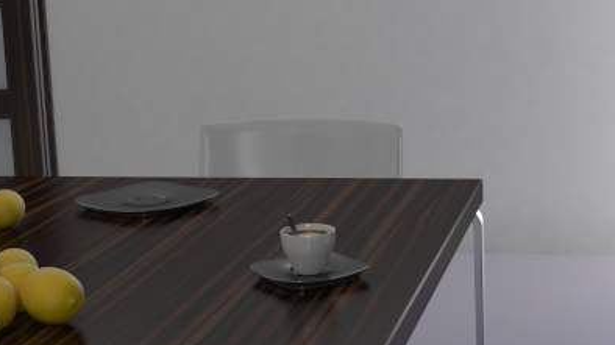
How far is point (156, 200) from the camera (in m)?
2.60
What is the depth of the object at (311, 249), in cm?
205.3
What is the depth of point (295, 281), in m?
2.04
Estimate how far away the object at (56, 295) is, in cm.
186.2
